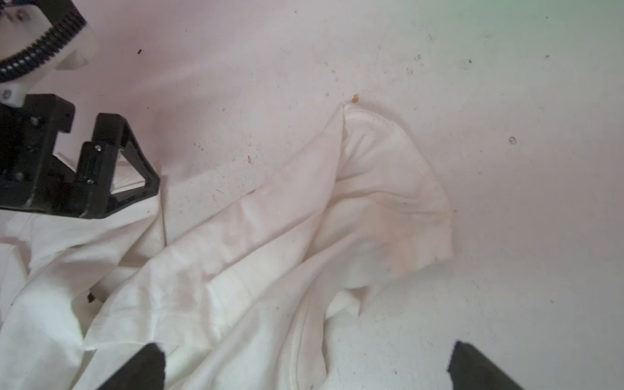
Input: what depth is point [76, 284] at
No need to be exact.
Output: About 25 centimetres.
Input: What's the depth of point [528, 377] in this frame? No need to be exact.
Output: About 20 centimetres.
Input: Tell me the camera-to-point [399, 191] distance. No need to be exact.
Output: About 25 centimetres.
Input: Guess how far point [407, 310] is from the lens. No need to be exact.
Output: About 22 centimetres.
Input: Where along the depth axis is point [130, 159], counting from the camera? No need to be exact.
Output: About 24 centimetres.
